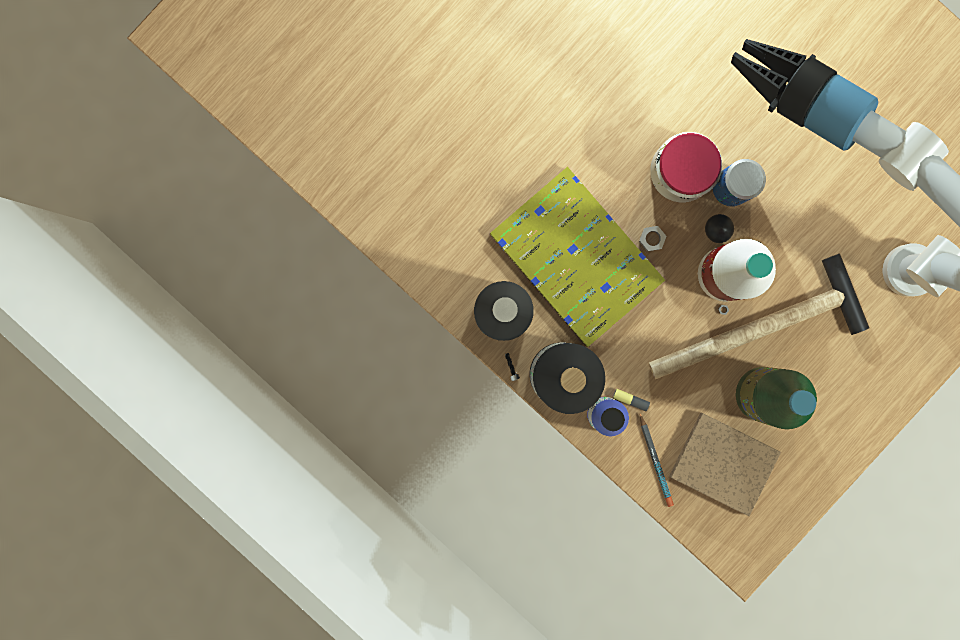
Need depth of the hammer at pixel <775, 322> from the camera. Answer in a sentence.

Along the camera's viewing axis, the hammer at pixel <775, 322> is 2.37m out.

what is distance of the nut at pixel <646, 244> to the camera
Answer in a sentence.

From where the picture was taken, the nut at pixel <646, 244> is about 2.38m away.

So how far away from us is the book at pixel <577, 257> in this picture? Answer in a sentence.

The picture puts the book at pixel <577, 257> at a depth of 2.38m.

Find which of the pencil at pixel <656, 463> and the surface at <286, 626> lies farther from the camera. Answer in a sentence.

Of the pencil at pixel <656, 463> and the surface at <286, 626>, the camera is farther from the surface at <286, 626>.

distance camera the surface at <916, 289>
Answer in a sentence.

Looking through the camera, the surface at <916, 289> is about 2.36m away.

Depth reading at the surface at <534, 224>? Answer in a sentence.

The camera's distance to the surface at <534, 224> comes out to 2.38m.

